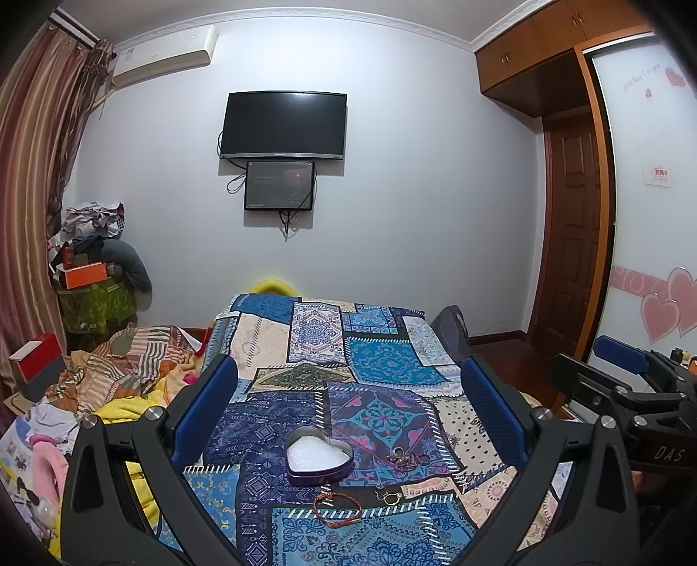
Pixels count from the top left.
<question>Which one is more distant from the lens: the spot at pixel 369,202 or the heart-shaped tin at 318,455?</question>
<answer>the spot at pixel 369,202</answer>
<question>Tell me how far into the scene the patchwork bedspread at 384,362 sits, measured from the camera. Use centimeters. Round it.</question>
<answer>approximately 77 cm</answer>
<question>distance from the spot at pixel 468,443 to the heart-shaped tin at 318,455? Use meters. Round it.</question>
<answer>approximately 0.26 m</answer>
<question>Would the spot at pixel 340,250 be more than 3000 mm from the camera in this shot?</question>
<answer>no</answer>
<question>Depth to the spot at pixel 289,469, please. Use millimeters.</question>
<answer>approximately 284 mm</answer>
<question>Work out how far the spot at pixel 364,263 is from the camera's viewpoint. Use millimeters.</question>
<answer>approximately 1694 mm</answer>
